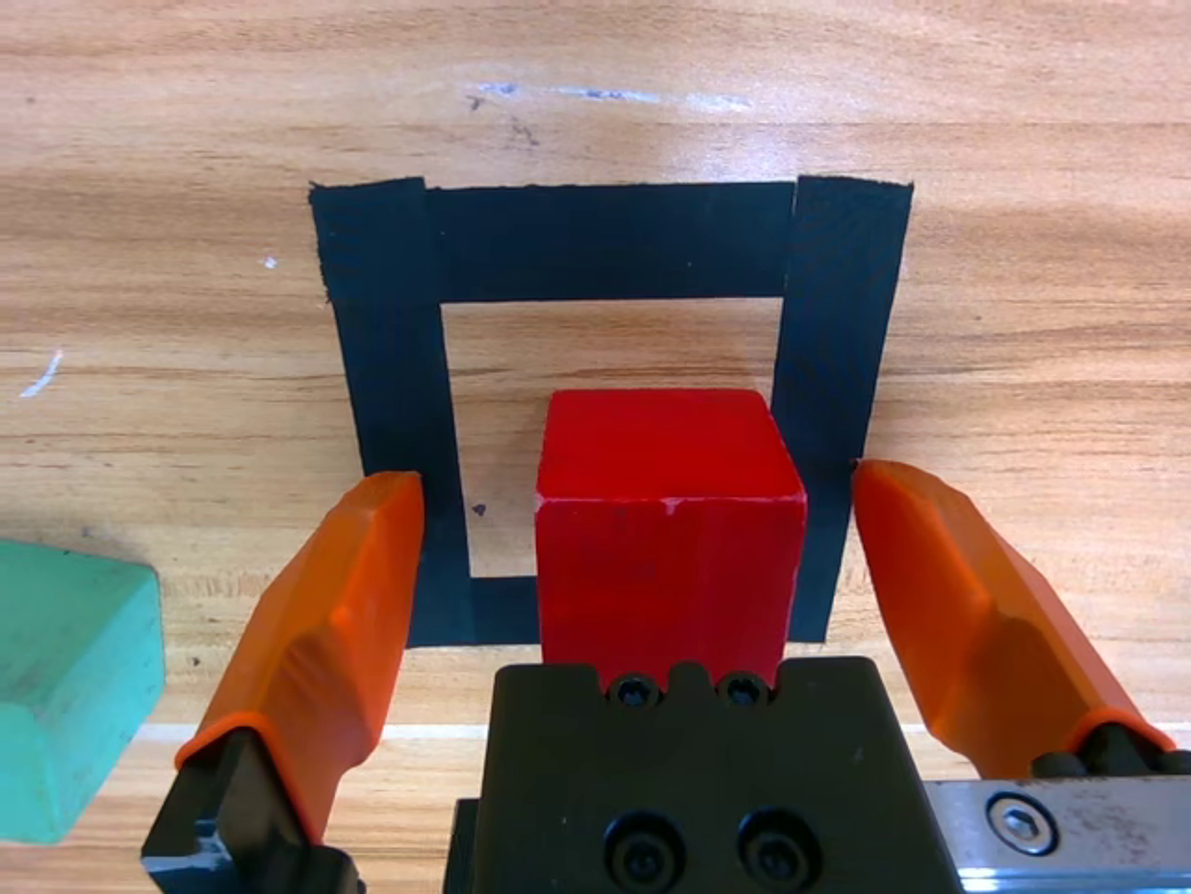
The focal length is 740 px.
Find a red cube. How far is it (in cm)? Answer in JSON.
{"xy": [667, 528], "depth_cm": 10.5}
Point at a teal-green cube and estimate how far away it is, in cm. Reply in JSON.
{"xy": [66, 682], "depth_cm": 13.5}
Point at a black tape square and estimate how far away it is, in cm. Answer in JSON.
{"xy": [615, 243], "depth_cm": 12.8}
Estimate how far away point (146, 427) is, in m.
0.146
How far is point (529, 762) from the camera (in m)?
0.071
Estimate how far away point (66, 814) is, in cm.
14.4
